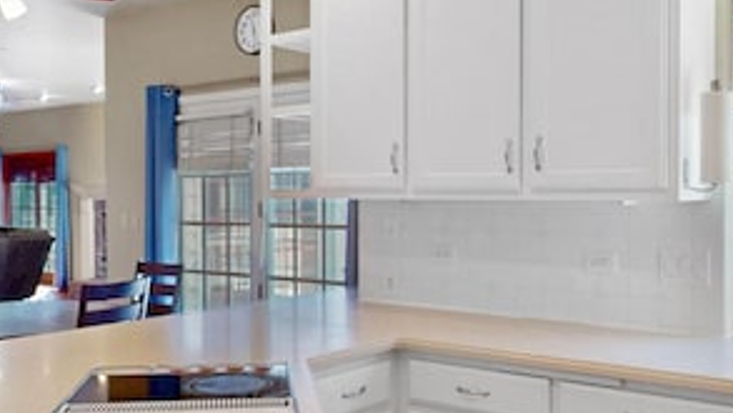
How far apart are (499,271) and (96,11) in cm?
357

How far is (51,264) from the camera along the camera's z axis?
39.0ft

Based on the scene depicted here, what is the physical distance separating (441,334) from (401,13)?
1.12m

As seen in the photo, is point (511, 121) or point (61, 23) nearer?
point (511, 121)

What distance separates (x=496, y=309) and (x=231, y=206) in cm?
227

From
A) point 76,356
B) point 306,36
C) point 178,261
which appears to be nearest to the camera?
point 76,356

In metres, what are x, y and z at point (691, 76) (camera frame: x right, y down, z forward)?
(0.95, -0.38, 2.48)

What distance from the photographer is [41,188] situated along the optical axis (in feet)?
37.7

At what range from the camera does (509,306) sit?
3.10 meters

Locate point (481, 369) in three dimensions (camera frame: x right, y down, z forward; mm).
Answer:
(342, 485, 2508)

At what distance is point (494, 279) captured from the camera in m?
3.15

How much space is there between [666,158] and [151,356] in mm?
1542

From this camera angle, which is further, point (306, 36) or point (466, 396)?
point (306, 36)

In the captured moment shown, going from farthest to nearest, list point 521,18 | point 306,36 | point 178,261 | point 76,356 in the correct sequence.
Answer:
point 178,261
point 306,36
point 521,18
point 76,356

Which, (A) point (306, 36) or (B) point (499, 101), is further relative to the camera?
(A) point (306, 36)

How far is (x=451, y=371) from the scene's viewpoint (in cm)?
257

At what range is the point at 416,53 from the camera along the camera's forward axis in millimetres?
2923

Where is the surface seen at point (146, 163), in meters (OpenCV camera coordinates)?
(-1.37, -0.26, 5.20)

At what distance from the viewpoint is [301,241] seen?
4.50m

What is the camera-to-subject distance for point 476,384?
2.51m

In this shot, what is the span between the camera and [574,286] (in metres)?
2.95

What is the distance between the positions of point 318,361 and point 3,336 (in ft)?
5.16

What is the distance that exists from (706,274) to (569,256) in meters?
0.47
